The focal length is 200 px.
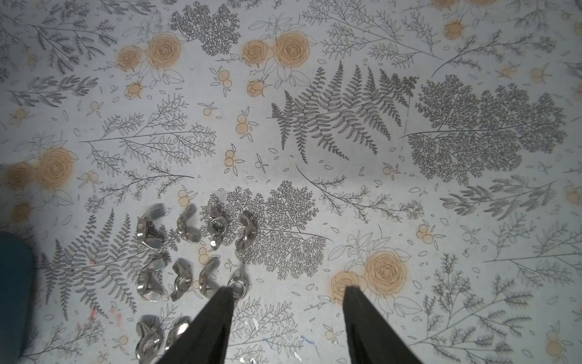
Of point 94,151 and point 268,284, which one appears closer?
point 268,284

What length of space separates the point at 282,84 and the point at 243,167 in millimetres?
93

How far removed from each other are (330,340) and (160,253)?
185mm

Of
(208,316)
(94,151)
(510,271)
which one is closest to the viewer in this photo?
(208,316)

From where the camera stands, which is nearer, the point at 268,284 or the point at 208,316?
the point at 208,316

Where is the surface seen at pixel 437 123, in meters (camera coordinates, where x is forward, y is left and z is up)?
(0.207, -0.152, 0.056)

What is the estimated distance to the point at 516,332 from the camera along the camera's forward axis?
184 mm

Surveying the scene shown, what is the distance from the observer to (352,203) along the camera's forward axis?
0.203 metres

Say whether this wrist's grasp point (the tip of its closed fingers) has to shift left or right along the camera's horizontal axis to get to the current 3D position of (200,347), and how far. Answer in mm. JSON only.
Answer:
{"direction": "left", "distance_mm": 28}

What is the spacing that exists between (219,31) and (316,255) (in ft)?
0.822

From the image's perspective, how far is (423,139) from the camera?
0.206 meters

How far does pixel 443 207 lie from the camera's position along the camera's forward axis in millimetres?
198

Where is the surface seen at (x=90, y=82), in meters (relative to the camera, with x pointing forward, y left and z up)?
(0.232, 0.226, 0.106)

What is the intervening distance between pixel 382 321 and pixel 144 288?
8.46 inches

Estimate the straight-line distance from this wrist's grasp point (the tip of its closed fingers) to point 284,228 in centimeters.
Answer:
10.9

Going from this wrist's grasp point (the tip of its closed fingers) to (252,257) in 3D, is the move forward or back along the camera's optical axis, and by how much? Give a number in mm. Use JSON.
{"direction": "forward", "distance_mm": 108}

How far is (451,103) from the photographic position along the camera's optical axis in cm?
20.8

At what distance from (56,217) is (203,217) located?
161 millimetres

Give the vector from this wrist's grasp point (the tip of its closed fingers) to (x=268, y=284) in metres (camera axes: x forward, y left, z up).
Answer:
(0.104, 0.020, -0.042)

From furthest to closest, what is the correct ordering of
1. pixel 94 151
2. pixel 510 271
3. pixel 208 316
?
pixel 94 151
pixel 510 271
pixel 208 316

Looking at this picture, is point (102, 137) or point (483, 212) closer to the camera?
point (483, 212)

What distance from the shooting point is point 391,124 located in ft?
0.688

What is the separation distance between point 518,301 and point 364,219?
0.151 m

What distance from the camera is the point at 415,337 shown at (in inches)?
7.38

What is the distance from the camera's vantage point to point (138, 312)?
8.00 inches

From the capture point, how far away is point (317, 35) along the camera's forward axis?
224 mm

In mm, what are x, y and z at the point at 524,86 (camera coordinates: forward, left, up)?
(206, -239, 90)
